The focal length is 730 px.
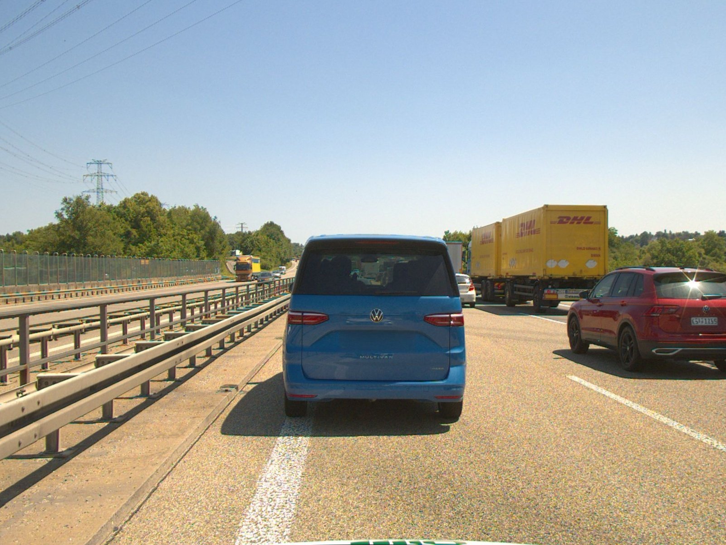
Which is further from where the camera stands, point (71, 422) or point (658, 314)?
point (658, 314)

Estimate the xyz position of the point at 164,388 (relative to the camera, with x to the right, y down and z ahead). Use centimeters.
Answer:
(-245, 136, 904)

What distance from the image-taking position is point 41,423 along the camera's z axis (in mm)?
4656

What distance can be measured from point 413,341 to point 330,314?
0.85 metres

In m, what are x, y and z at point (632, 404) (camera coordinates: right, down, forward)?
(3.20, 1.50, 8.67)

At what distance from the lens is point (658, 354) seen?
11144mm

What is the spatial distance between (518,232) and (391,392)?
26.4 metres

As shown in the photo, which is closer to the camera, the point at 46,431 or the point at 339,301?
the point at 46,431

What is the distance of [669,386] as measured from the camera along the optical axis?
10153mm

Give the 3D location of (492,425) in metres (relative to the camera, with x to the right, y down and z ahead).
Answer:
(1.31, 1.47, 7.39)

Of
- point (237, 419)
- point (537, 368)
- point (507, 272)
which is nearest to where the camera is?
point (237, 419)

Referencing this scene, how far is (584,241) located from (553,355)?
15.6 m

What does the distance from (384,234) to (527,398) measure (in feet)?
10.1

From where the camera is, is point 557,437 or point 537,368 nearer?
point 557,437

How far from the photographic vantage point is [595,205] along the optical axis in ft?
93.1

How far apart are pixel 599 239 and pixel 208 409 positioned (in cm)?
2347

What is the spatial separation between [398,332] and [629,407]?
3.20 metres

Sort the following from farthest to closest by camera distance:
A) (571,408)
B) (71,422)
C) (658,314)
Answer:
(658,314)
(571,408)
(71,422)

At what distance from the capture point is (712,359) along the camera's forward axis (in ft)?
37.0

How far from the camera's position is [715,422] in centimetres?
766

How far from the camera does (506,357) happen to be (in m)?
13.5

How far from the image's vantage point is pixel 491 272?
1507 inches

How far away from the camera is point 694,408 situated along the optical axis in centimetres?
855
